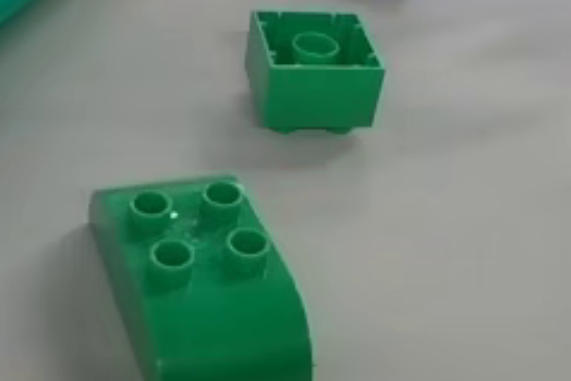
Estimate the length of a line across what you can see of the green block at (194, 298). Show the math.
Physical size ≈ 3.1 cm
Opposite edges: (125, 322), (286, 268)
Size in the image = sqrt((286 - 125)^2 + (322 - 268)^2) = 170 px
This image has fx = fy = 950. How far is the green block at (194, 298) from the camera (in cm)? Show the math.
Distance = focal length * physical size / size in the image = 950 * 3.1 / 170 = 17.3 cm
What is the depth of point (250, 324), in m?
0.167
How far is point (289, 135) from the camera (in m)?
0.244
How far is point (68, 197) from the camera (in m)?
0.212
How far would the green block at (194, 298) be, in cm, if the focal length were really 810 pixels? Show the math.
Distance = focal length * physical size / size in the image = 810 * 3.1 / 170 = 14.8 cm
